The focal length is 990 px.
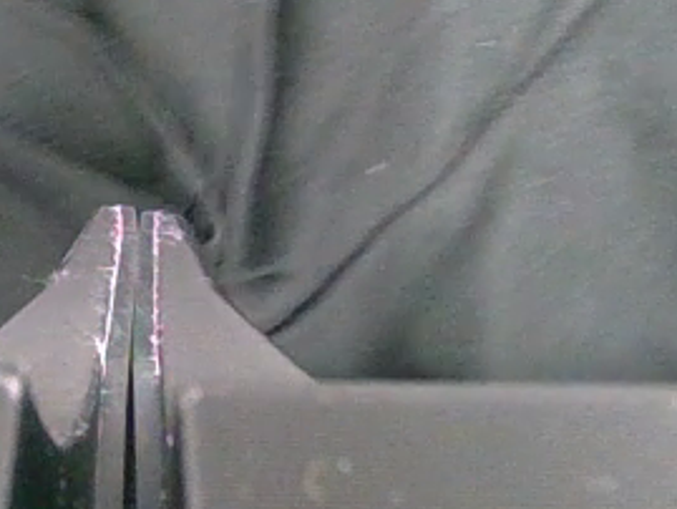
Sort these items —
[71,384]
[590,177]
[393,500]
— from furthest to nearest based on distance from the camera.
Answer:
1. [590,177]
2. [71,384]
3. [393,500]

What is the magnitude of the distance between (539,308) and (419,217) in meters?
0.03

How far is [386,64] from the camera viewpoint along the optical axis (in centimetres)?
15.3

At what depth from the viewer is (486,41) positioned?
15.8cm

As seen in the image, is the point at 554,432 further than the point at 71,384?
No

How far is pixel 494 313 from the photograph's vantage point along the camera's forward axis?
167 millimetres

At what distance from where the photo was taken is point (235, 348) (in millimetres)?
95

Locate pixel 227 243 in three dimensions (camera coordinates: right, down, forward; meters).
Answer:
(-0.017, -0.002, 0.148)

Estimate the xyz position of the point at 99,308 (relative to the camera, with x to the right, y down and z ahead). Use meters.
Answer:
(-0.025, 0.006, 0.103)

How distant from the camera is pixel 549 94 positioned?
164 mm

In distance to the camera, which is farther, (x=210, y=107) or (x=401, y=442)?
(x=210, y=107)

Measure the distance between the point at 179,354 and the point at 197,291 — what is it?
0.066 feet

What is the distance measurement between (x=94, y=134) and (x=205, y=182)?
1.9 centimetres

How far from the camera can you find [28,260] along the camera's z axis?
150mm

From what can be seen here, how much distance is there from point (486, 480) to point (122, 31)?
4.82 inches

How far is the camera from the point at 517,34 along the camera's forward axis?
0.16 metres

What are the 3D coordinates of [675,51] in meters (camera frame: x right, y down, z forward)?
(0.053, -0.033, 0.165)

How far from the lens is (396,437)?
0.04 metres

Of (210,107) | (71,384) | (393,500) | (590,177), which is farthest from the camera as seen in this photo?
(590,177)

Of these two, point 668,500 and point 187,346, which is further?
point 187,346

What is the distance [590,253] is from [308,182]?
48 millimetres

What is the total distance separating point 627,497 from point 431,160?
0.12 m

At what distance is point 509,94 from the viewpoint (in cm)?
16.3
